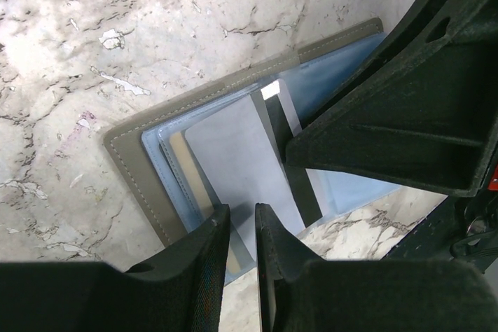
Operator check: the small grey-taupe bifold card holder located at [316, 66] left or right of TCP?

right

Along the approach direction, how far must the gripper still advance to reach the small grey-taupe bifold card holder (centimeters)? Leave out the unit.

5.9

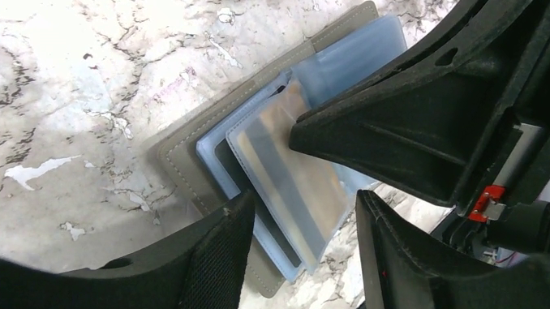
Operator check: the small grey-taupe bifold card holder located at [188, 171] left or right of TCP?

left

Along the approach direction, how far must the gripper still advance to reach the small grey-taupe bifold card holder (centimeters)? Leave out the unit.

1.5

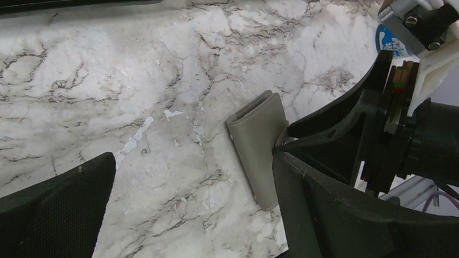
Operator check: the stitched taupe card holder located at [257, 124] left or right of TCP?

right

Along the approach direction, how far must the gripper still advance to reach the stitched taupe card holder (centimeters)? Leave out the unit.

9.8

